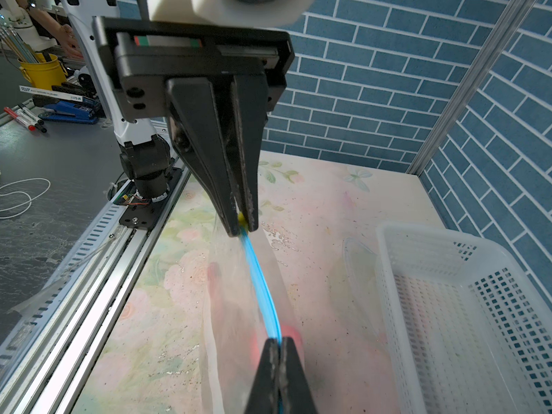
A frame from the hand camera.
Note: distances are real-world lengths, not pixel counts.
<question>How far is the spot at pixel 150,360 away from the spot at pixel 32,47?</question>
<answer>91.5 centimetres</answer>
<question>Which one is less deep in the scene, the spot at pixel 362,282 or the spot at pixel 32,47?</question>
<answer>the spot at pixel 362,282</answer>
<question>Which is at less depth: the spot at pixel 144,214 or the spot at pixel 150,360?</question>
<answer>the spot at pixel 150,360</answer>
